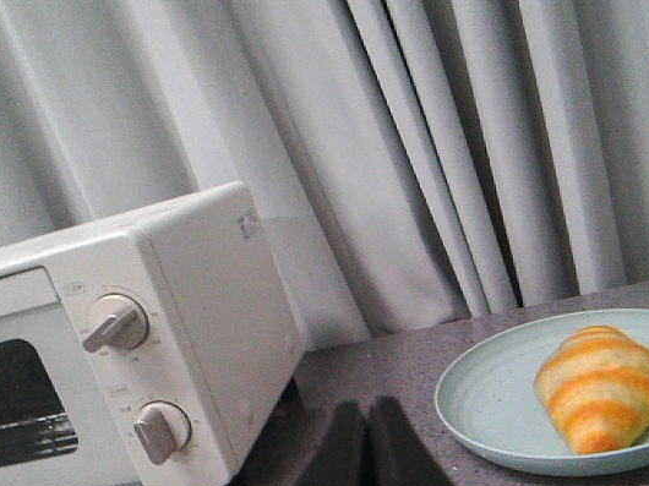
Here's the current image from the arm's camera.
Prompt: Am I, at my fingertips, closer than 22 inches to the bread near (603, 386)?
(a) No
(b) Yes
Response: (b)

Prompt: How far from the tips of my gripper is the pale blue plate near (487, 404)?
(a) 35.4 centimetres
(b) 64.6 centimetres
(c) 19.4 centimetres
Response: (a)

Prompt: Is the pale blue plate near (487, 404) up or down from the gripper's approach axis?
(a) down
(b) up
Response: (a)

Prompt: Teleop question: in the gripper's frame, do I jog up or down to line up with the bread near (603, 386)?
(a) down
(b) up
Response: (a)

